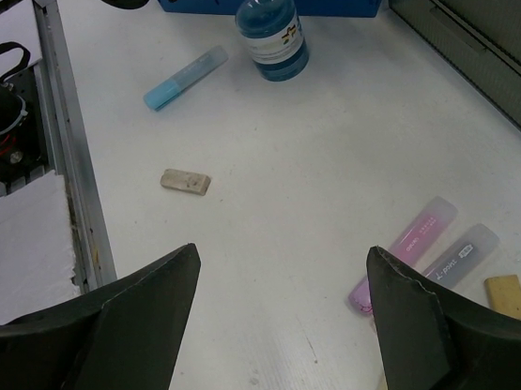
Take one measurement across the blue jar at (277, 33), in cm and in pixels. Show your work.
Real size ≈ 5.9 cm
Edge pixels: (247, 47), (299, 23)
Apparent size = sqrt((299 - 247)^2 + (47 - 23)^2) = 57 px
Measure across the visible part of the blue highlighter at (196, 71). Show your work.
Real size ≈ 11.7 cm
Edge pixels: (147, 105), (226, 51)
Apparent size = sqrt((226 - 147)^2 + (105 - 51)^2) = 96 px
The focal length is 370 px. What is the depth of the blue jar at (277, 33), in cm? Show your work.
Depth = focal length * real size / apparent size = 370 * 5.9 / 57 = 38.3 cm
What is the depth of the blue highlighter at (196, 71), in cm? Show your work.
Depth = focal length * real size / apparent size = 370 * 11.7 / 96 = 45.1 cm
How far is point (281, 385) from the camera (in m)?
0.30
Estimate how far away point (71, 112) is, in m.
0.52
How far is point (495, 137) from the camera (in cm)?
33.1
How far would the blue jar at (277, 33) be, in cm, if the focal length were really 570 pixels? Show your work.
Depth = focal length * real size / apparent size = 570 * 5.9 / 57 = 59.0 cm
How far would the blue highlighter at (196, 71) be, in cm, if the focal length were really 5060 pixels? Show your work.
Depth = focal length * real size / apparent size = 5060 * 11.7 / 96 = 616.7 cm
